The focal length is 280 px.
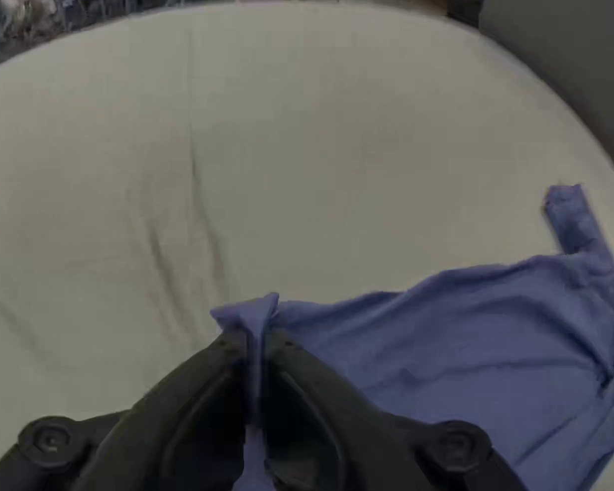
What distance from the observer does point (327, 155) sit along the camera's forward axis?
1.002 ft

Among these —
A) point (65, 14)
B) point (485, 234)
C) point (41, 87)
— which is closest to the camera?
point (485, 234)

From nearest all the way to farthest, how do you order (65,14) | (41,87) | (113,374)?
(113,374) < (41,87) < (65,14)

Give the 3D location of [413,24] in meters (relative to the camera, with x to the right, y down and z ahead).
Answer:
(0.372, -0.668, 0.673)

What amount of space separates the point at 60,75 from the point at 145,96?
1.042 feet

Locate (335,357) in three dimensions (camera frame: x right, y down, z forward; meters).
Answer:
(0.020, 0.070, 0.171)

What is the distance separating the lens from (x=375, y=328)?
7.27 inches

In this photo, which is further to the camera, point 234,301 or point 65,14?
point 65,14

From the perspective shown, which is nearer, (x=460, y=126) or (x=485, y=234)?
(x=485, y=234)

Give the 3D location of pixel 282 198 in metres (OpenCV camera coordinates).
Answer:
(-0.023, -0.045, 0.268)

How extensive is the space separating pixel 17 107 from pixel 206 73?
0.425m

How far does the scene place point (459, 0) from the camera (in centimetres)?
237.2

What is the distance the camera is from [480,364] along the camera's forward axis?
184mm

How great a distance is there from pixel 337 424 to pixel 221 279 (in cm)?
15.6

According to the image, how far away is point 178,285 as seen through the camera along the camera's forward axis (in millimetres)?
212

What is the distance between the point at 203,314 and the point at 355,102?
0.339 m

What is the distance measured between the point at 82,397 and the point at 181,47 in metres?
0.593

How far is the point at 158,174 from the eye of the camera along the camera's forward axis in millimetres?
262

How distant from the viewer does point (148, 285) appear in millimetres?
207

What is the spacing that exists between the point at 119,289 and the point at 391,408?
0.226 m

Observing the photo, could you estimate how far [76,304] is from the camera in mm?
185

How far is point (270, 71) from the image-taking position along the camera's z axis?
0.390m

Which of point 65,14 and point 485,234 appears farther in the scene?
point 65,14
